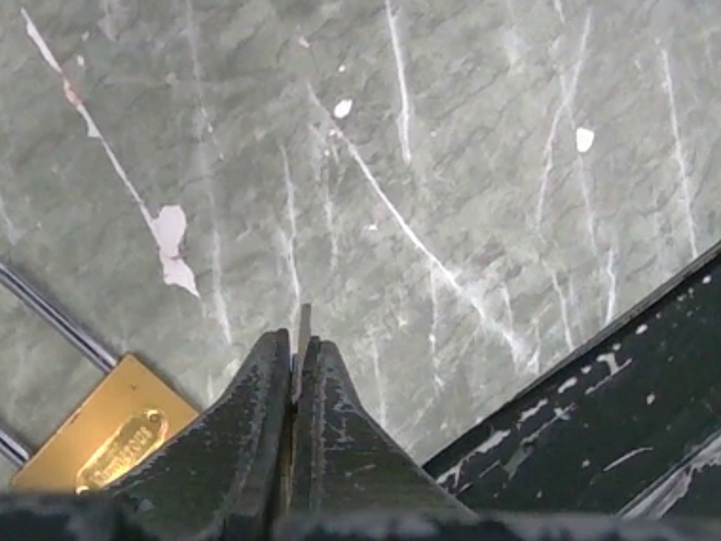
What's the z-distance of point (92, 407) from the camera? -> 26.6 centimeters
How much extra distance from the camera does point (69, 240) have compared with point (338, 456)? -> 19.0 centimeters
Report the point-to-point distance between point (431, 397) and point (592, 409). -> 7.3 centimeters
